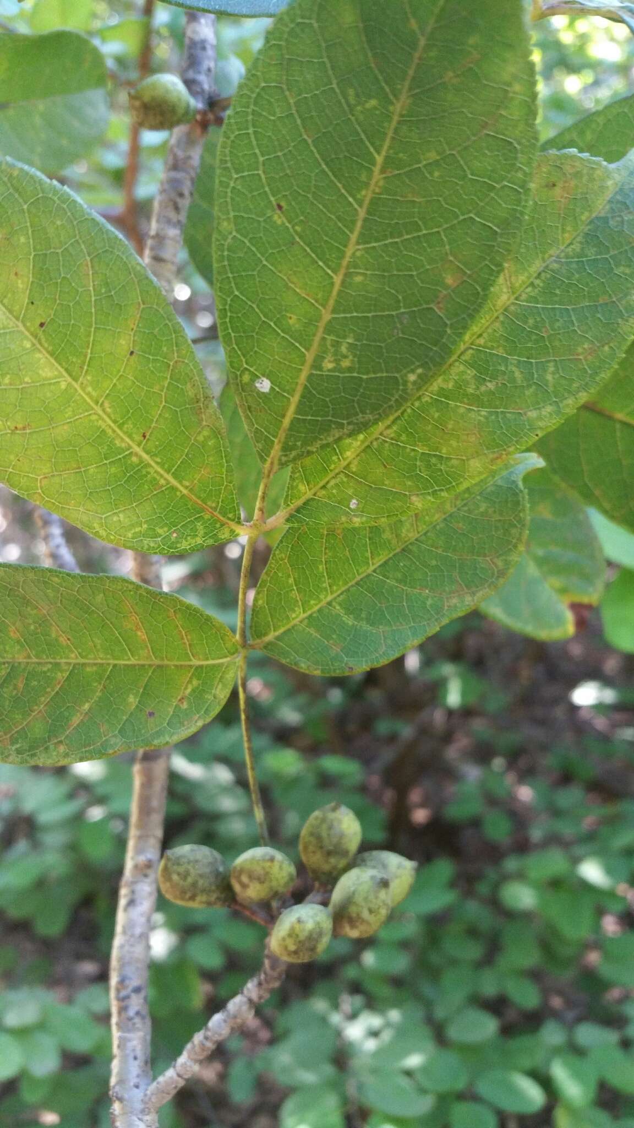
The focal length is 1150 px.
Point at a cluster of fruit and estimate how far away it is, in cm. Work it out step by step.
Pixel: (274, 876)
Edge pixels: (159, 882), (410, 884)
Size in pixels = √((410 - 159)² + (884 - 882)²) = 251 px
Physical size ≈ 2.3 cm
Distance from the camera = focal length × physical size / size in pixels = 1150 × 2.3 / 251 = 10.5 cm
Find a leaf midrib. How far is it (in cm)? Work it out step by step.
Pixel: (444, 368)
Edge pixels: (275, 520), (621, 185)
Size in pixels = √((621 - 275)² + (520 - 185)²) = 482 px
Physical size ≈ 3.8 cm
Distance from the camera = focal length × physical size / size in pixels = 1150 × 3.8 / 482 = 9.1 cm
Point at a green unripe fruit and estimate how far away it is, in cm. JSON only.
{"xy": [329, 841], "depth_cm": 10.7}
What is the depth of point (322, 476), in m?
0.093
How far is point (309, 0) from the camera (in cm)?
7.7
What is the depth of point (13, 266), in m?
0.086
